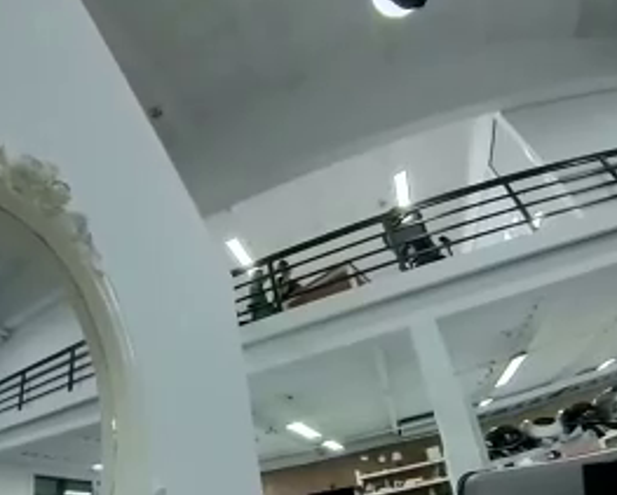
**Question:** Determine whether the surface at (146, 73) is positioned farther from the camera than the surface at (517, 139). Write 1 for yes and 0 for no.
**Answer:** 0

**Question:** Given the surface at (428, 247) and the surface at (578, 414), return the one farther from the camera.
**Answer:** The surface at (428, 247).

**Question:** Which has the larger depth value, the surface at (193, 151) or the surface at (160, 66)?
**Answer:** The surface at (193, 151).

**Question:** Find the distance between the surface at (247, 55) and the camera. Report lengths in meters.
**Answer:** 4.26 m.

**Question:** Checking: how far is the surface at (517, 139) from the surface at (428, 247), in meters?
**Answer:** 2.37 m.

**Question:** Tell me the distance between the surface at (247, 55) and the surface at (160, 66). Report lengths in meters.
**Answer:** 1.04 m.

